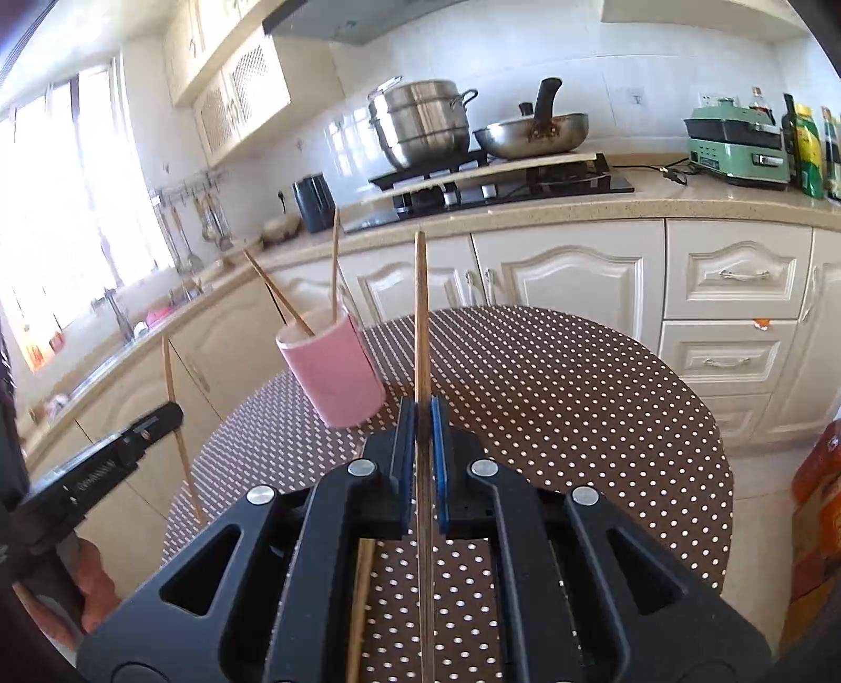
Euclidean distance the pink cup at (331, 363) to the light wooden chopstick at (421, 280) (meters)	0.154
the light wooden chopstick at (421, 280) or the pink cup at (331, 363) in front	light wooden chopstick
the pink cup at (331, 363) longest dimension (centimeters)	13.4
